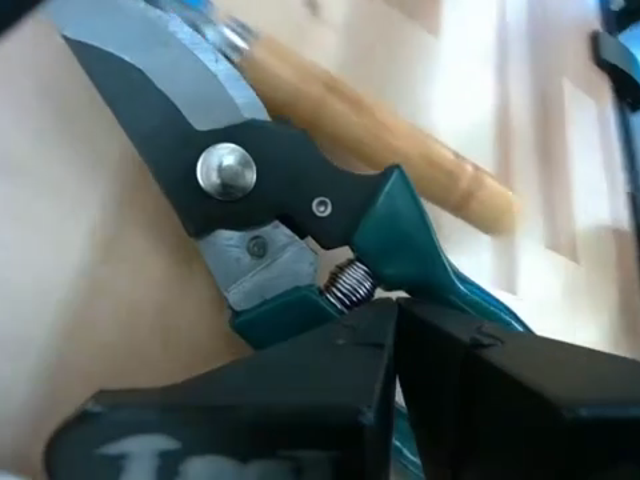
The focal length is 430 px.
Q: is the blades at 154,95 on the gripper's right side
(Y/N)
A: N
